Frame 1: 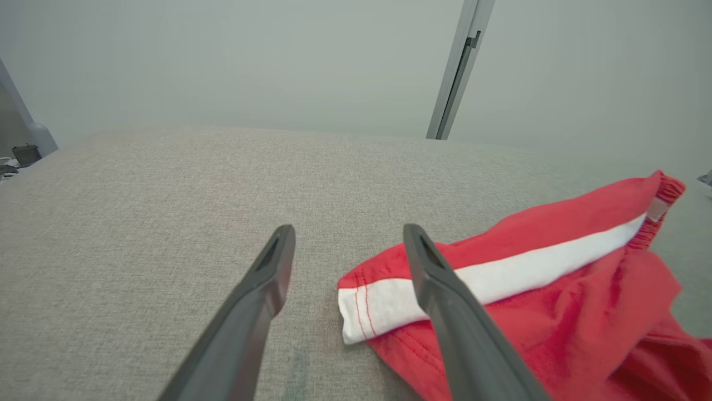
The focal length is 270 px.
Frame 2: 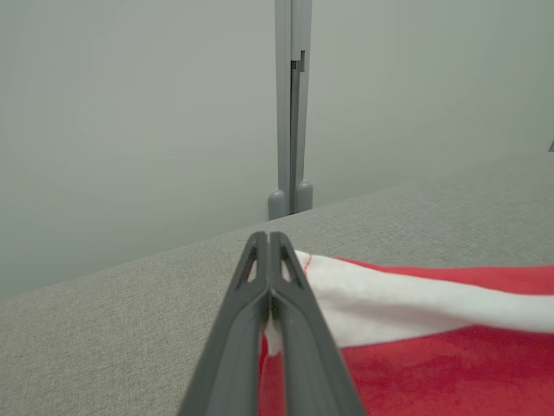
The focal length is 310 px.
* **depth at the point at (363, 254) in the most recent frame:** 29 cm
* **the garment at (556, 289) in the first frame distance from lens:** 16 cm
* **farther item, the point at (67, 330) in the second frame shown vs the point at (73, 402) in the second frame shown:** The point at (67, 330) in the second frame shown
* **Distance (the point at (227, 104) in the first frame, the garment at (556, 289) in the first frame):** 61 cm
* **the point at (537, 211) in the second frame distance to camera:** 35 cm
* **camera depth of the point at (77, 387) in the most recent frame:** 20 cm
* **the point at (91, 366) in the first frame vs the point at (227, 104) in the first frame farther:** The point at (227, 104) in the first frame
